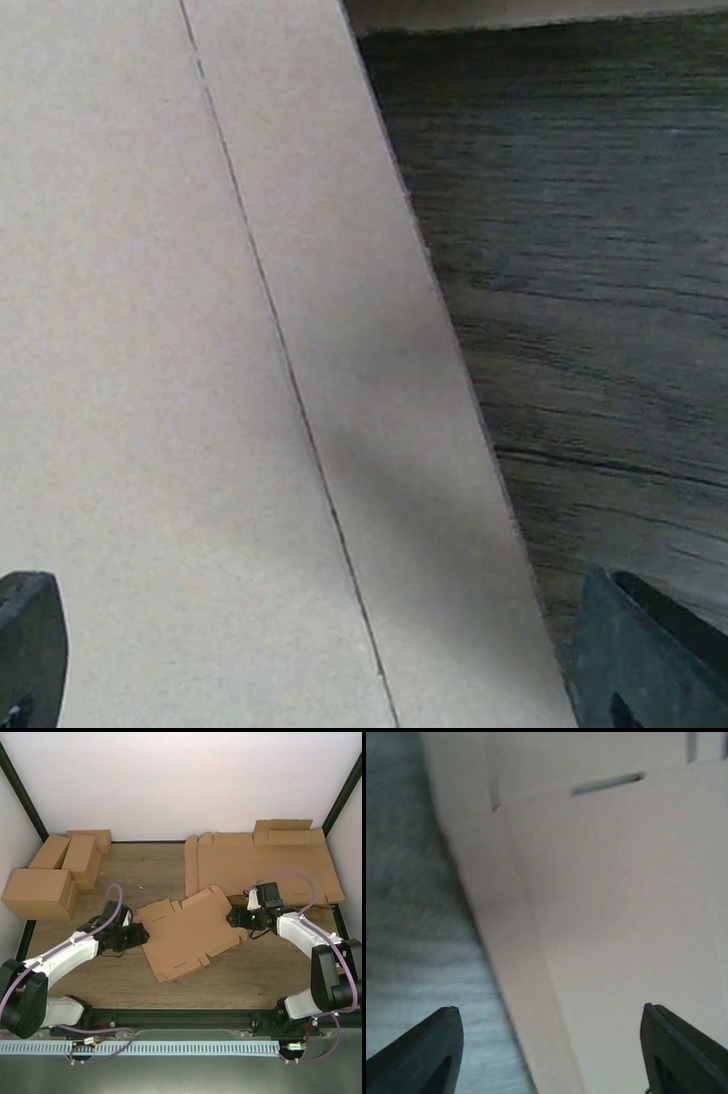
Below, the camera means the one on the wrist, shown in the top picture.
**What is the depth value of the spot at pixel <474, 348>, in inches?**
6.1 in

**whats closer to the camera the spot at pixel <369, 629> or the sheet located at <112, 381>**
the spot at pixel <369, 629>

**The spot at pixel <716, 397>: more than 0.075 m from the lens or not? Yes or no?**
yes

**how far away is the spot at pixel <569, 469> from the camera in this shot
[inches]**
5.8 in

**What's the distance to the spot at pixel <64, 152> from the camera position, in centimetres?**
16.2 cm

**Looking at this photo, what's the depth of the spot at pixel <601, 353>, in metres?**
0.146 m

